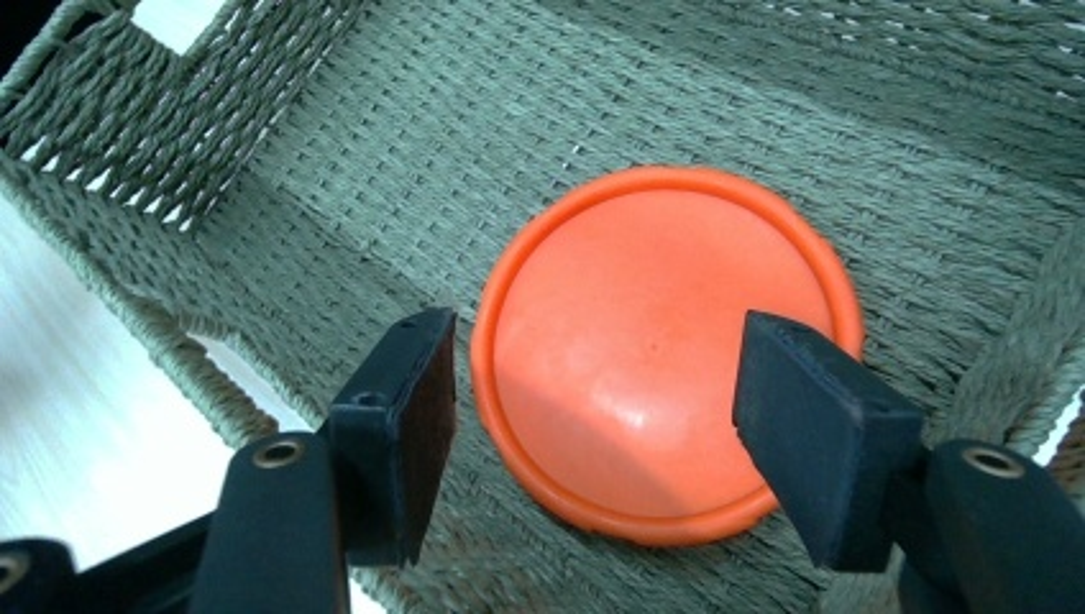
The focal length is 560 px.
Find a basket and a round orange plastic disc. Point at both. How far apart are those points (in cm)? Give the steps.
Basket: at (285, 182), depth ≈ 33.0 cm
Round orange plastic disc: at (671, 249), depth ≈ 22.6 cm
Offset in the image plane ≈ 21.1 cm
Depth offset = 33.0 − 22.6 = 10.4 cm
Total distance = √(offset in the image plane² + depth offset²) = √(21.1² + 10.4²) = 23.5 cm
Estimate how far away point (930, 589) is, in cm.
6.2
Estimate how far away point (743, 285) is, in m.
0.215
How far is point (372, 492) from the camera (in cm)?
7.2
